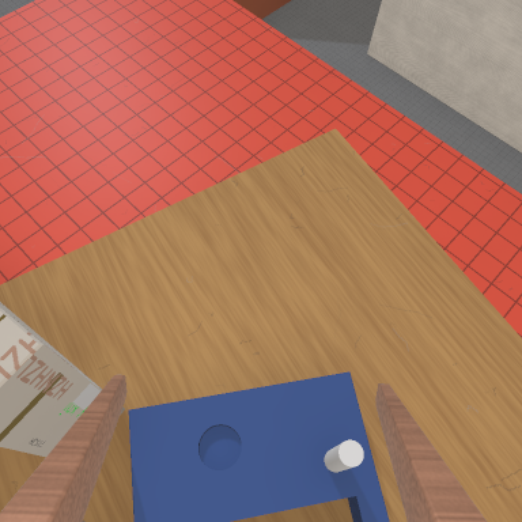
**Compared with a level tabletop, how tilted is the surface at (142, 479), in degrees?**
0

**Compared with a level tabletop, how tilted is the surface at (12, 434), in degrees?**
90

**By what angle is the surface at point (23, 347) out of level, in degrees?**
1

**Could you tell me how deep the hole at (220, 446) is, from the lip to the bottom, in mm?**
5

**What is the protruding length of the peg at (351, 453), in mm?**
37

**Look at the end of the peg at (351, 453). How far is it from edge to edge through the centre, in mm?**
10

